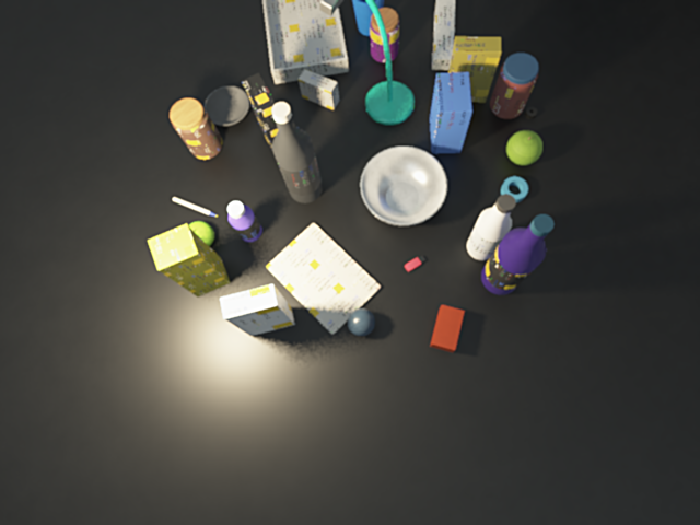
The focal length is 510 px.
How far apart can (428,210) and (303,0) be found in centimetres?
66.1

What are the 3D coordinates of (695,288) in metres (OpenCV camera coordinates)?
(0.697, 0.052, 1.035)

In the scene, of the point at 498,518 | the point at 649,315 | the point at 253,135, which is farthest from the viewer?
the point at 253,135

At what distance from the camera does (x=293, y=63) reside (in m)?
1.25

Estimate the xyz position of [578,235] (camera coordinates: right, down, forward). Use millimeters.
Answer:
(481, -57, 1082)

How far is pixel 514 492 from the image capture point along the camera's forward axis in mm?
943

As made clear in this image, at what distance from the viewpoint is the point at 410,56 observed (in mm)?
1241

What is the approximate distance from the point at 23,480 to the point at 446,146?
1097mm

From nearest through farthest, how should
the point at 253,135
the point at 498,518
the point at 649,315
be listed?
the point at 498,518, the point at 649,315, the point at 253,135

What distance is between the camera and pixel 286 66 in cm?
125.0

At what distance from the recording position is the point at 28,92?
50.24 inches

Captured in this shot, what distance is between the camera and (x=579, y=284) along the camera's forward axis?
41.36 inches

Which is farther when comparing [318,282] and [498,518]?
[318,282]

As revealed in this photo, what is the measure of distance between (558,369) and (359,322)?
0.40 metres

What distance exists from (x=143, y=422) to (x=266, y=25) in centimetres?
94.1

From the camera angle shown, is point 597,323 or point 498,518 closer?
point 498,518

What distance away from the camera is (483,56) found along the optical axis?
3.427 ft

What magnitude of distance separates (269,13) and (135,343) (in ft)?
2.85

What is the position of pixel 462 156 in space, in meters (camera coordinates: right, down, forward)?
(0.252, -0.237, 1.153)

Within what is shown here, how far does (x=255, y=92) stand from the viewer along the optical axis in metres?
1.02

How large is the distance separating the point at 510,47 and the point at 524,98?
20.8 centimetres

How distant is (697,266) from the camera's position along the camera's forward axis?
104.8 cm

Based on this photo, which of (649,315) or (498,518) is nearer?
(498,518)
